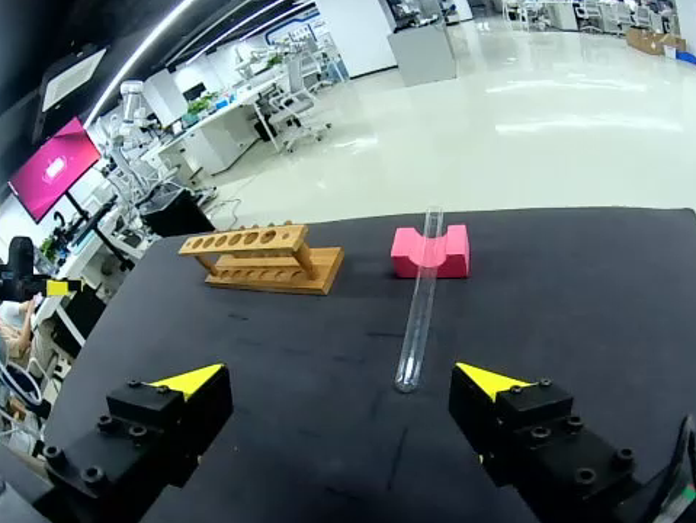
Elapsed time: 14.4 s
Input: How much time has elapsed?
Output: The elapsed time is 14.4 s.
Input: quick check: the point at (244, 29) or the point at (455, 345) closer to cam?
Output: The point at (455, 345) is closer to the camera.
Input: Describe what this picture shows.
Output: Two black grippers with yellow tips reach over a dark table holding a wooden rack and a clear tube leaning on a pink block, with a bright office or lab behind.
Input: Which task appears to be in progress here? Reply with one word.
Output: Manipulation
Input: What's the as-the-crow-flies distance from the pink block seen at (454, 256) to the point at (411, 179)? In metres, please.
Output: That's roughly 1.77 m.
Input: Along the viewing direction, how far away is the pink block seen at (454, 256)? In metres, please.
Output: The camera is 0.29 m from the pink block seen at (454, 256).
